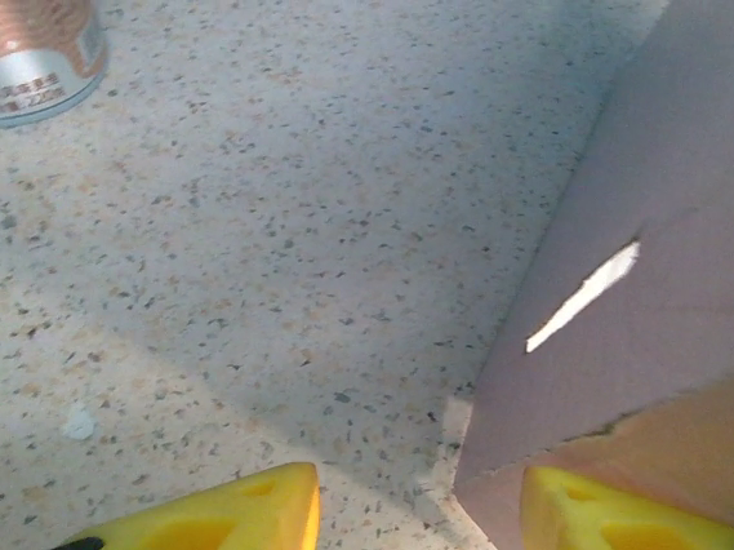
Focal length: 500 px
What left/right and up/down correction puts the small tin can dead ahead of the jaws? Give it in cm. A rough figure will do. 12 to the left / 8 up
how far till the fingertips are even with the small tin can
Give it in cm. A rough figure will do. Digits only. 11
